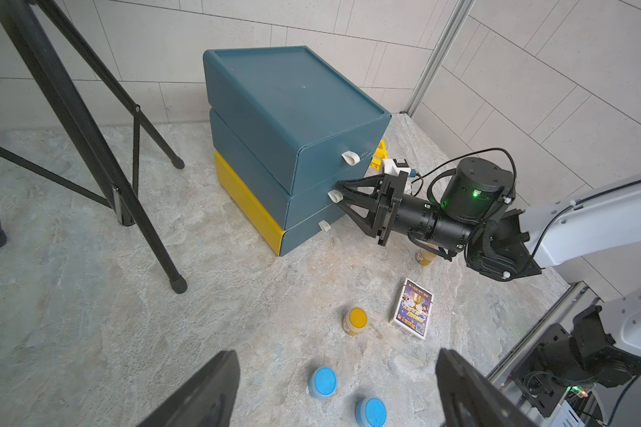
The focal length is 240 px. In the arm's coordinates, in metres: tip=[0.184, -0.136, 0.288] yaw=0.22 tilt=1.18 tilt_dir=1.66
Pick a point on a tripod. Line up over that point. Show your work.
Tripod: pixel (64, 97)
Spot straight below the gripper: (273, 410)
Offset right in the picture ≈ -0.221 m
Offset up in the picture ≈ 0.181 m
Picture right, in the arm's axes = (cos(yaw), sin(yaw)) = (cos(0.22), sin(0.22)) = (0.976, 0.218)
Picture up, in the arm's axes = (-sin(yaw), cos(yaw)) = (-0.218, 0.976)
Move = offset right * picture right + offset up * picture up = -0.221 * (0.976, 0.218) + 0.181 * (-0.218, 0.976) = (-0.255, 0.128) m
Goal = tip + move = (0.184, -0.136) + (-0.255, 0.128) = (-0.071, -0.008) m
Distance to move = sqrt((-0.255)^2 + 0.128^2) = 0.285 m
Already lined up (within 0.02 m)? 0.285 >= 0.02, so no
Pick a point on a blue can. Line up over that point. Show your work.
Blue can: pixel (366, 405)
Spot straight below the gripper: (273, 410)
Offset right in the picture ≈ 0.115 m
Offset up in the picture ≈ 0.006 m
Picture right, in the arm's axes = (cos(yaw), sin(yaw)) = (cos(0.22), sin(0.22)) = (0.976, 0.218)
Picture up, in the arm's axes = (-sin(yaw), cos(yaw)) = (-0.218, 0.976)
Move = offset right * picture right + offset up * picture up = 0.115 * (0.976, 0.218) + 0.006 * (-0.218, 0.976) = (0.111, 0.031) m
Goal = tip + move = (0.184, -0.136) + (0.111, 0.031) = (0.295, -0.105) m
Distance to move = sqrt(0.111^2 + 0.031^2) = 0.115 m
Already lined up (within 0.02 m)? 0.115 >= 0.02, so no
